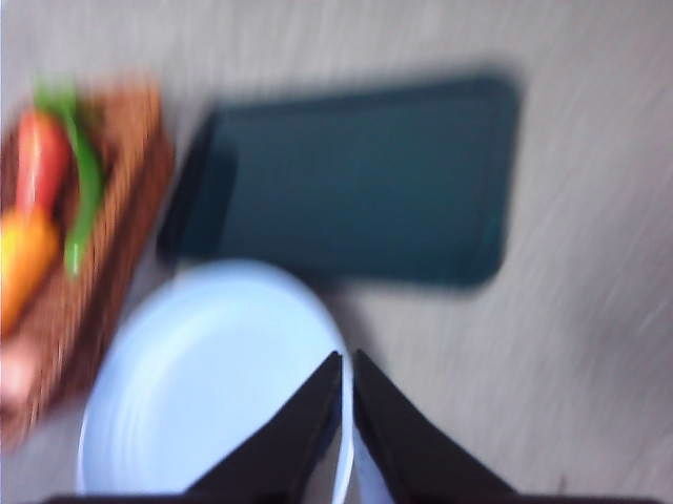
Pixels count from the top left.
The point at (270, 132) sits 38 centimeters from the camera.
The point at (394, 153) sits 33 centimeters from the camera.
The point at (623, 461) sits 21 centimeters from the camera.
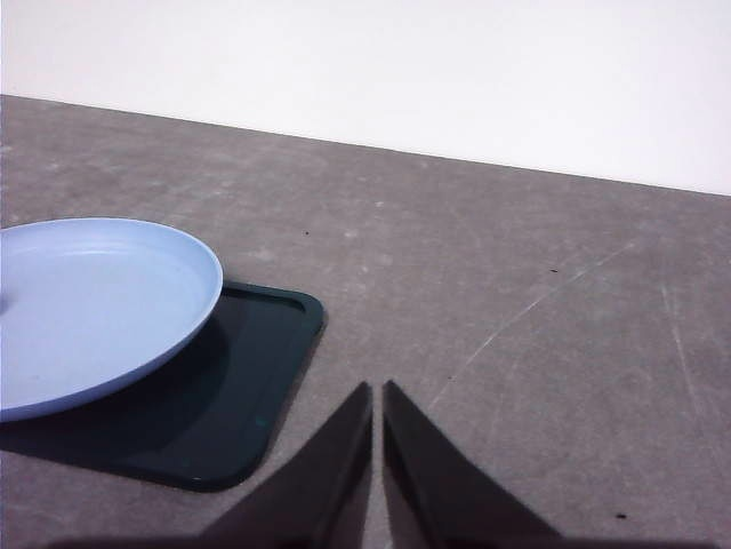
The point at (101, 388) sits 25 centimeters from the camera.
The point at (123, 442) sits 26 centimeters from the camera.
The point at (531, 284) sits 44 centimeters from the camera.
